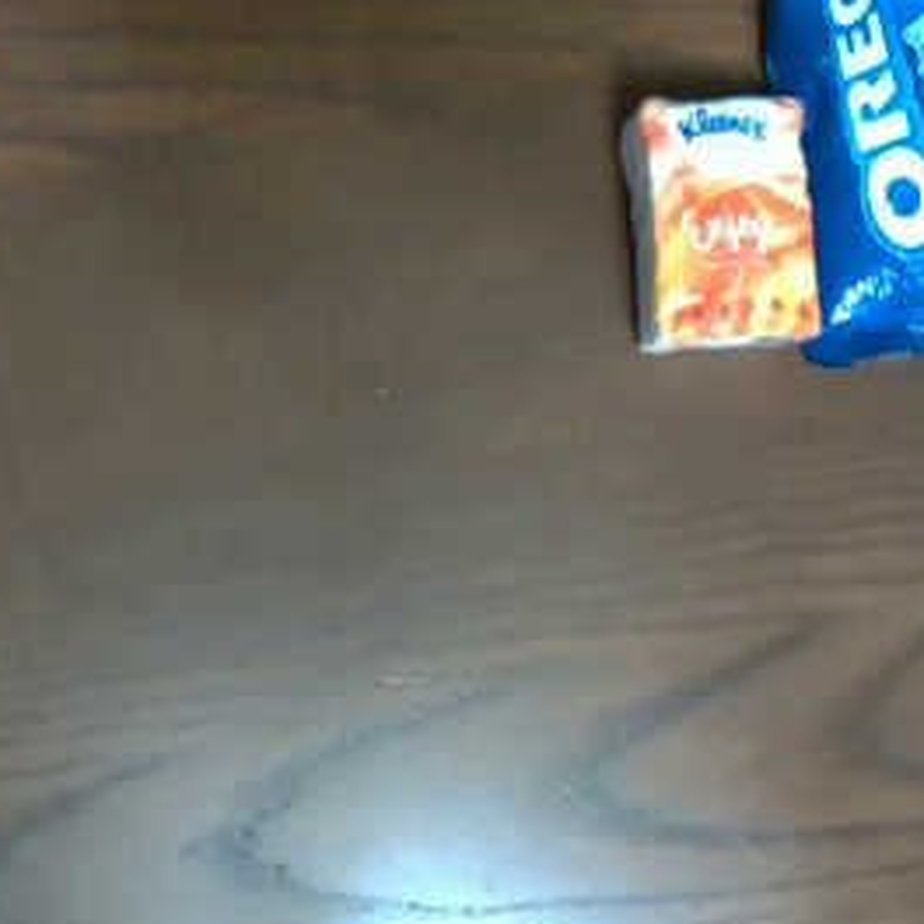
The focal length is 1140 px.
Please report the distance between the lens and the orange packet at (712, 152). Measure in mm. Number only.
336
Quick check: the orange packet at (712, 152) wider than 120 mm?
no
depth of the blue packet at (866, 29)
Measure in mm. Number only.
341
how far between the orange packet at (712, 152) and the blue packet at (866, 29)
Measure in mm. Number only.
62
